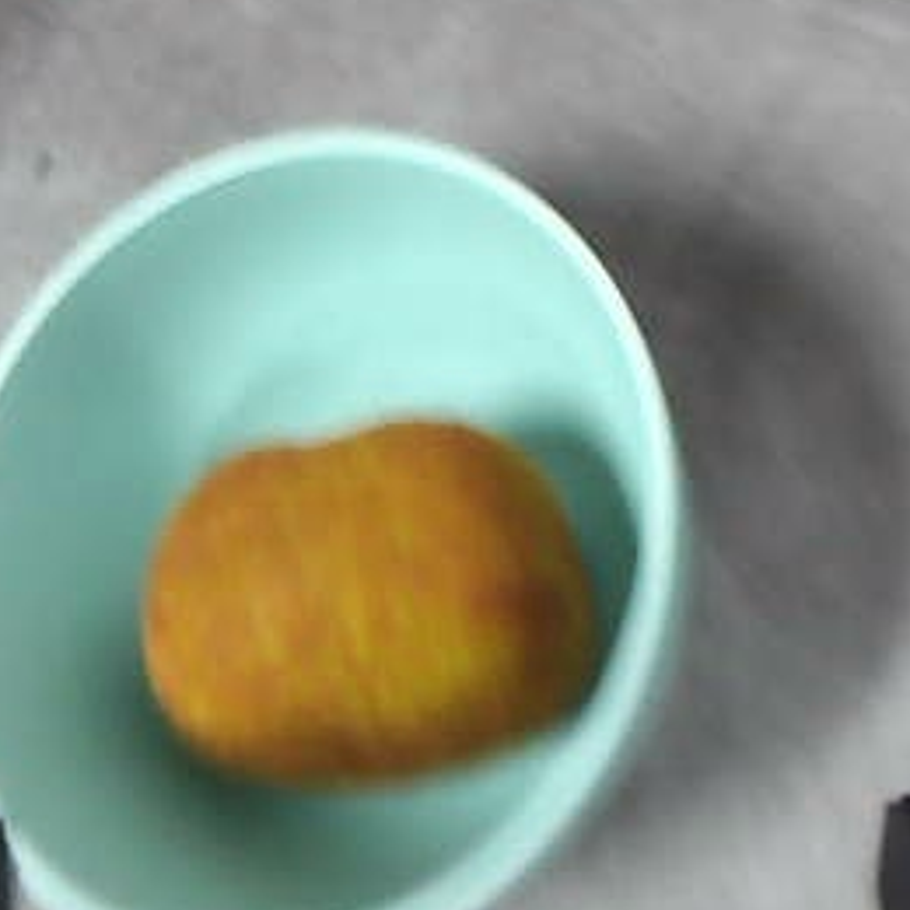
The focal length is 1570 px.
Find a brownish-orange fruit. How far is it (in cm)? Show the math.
Pixel: (369, 600)
Opposite edges: (143, 649), (583, 563)
Apparent span = sqrt((583 - 143)^2 + (649 - 563)^2) = 448 px
True span: about 6.9 cm
Depth = focal length * true span / apparent span = 1570 * 6.9 / 448 = 24.2 cm
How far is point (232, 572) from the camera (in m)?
0.235
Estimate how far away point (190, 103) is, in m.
0.322
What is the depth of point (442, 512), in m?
0.228
